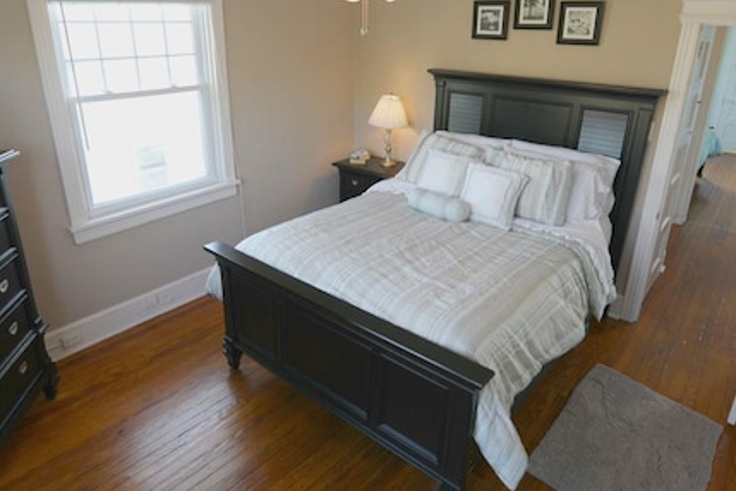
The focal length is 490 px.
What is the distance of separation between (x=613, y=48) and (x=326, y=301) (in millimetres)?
2433

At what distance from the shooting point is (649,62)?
2.97 metres

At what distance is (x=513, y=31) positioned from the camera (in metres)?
3.39

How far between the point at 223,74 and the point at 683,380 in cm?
348

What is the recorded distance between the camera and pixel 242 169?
12.3 feet

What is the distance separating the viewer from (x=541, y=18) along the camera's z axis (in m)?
3.25

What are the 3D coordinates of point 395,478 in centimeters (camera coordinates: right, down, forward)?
(12, 105, 234)

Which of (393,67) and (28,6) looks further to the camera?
(393,67)

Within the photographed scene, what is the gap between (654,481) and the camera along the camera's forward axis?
7.68 ft

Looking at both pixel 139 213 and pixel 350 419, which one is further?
pixel 139 213

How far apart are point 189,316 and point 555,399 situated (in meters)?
2.40

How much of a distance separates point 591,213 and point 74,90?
10.3 ft

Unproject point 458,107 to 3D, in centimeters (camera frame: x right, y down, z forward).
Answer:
(71, -109, 379)

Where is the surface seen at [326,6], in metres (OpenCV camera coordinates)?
(-0.34, -1.98, 3.89)

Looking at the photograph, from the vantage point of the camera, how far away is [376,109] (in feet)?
13.4

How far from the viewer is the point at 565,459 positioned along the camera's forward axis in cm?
244

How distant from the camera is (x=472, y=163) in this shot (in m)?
3.20

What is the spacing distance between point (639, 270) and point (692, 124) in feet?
3.77

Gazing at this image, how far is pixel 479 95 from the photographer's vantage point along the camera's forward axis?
3649 millimetres

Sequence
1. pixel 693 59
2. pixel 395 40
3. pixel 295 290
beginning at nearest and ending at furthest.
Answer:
1. pixel 295 290
2. pixel 693 59
3. pixel 395 40

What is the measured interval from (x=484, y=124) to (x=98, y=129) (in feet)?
8.69

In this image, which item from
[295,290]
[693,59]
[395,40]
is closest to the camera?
[295,290]

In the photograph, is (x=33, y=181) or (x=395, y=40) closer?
(x=33, y=181)
